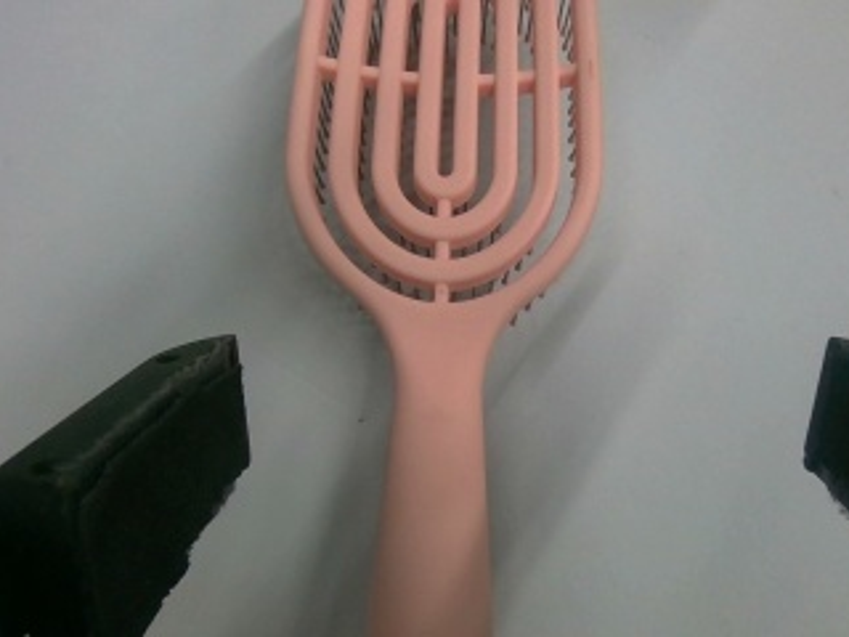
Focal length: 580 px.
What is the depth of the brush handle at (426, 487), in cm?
12.4
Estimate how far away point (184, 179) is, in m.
0.162
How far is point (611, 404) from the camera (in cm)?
15.9
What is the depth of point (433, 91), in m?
0.139
